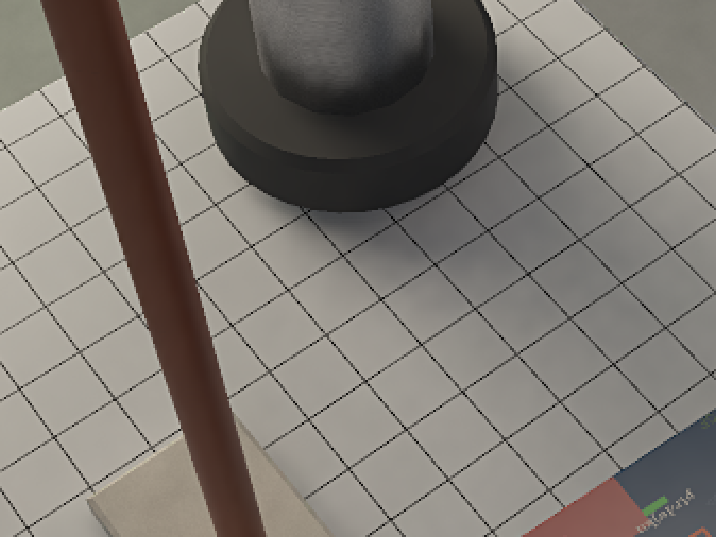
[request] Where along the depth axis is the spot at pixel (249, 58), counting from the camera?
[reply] ~29 inches
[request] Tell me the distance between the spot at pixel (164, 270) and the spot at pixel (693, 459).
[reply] ~7 inches
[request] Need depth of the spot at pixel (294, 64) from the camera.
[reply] ~28 inches
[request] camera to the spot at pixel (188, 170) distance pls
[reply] ~30 inches
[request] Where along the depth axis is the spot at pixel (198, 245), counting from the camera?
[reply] ~29 inches
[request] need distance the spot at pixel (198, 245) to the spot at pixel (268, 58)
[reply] ~3 inches
